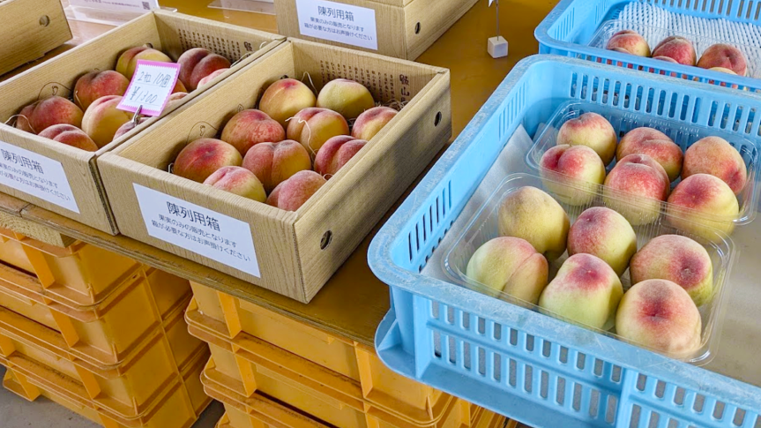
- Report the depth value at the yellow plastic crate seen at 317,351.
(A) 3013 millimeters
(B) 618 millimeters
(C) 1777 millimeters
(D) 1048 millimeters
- (D) 1048 millimeters
